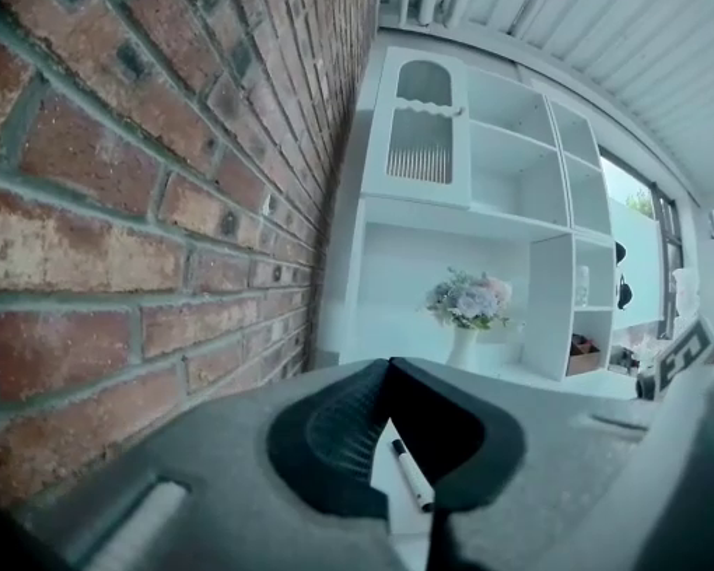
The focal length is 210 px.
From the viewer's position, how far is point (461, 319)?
15.49 inches

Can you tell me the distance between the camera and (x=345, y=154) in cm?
80.4

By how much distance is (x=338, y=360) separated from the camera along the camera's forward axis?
0.832 meters

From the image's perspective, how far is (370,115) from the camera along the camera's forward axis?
0.795 metres

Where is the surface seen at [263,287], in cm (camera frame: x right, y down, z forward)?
(-16.2, 0.6, 36.4)

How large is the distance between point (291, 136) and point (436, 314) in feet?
1.522

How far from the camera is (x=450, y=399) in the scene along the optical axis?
0.069m

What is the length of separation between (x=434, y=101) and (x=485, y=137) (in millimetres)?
221

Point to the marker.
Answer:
(412, 475)

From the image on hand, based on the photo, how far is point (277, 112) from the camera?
26.2cm

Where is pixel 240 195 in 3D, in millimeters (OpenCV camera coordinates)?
(-154, -112, 246)

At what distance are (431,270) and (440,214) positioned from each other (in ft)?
0.887

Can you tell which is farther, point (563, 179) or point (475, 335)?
point (563, 179)

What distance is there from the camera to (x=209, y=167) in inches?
7.08

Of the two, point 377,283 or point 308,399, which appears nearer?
point 308,399

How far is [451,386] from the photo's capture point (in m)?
0.076

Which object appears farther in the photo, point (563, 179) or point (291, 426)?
point (563, 179)

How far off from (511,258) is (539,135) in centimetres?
54.7
